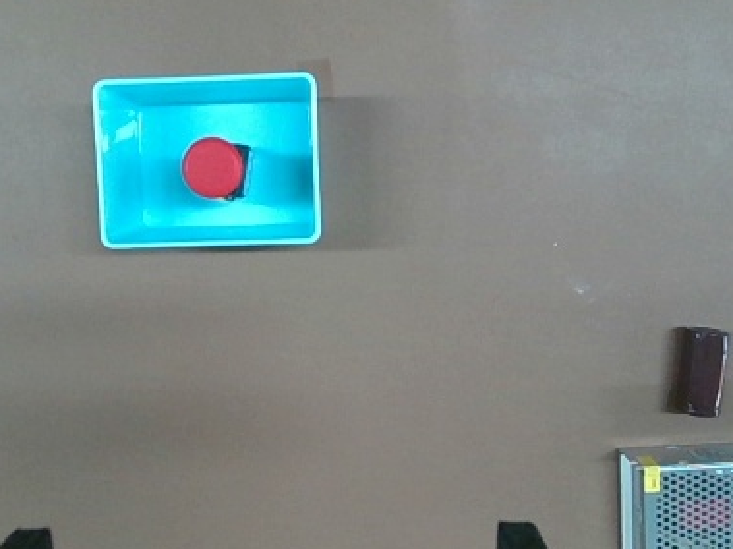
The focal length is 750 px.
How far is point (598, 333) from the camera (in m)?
0.554
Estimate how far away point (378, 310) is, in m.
0.558
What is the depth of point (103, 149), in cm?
48.7
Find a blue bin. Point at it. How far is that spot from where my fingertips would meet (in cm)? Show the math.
Where the fingertips would meet: at (280, 542), depth ≈ 16.4 cm
Blue bin: at (113, 167), depth ≈ 50.1 cm
Ahead = object depth - fingertip depth = 50.1 - 16.4 = 33.7 cm
Right of the fingertips ≈ -13.3 cm
Down from the fingertips ≈ -12.4 cm
Distance = √(ahead² + right² + down²) = √(33.7² + (-13.3)² + (-12.4)²) = 38.3 cm
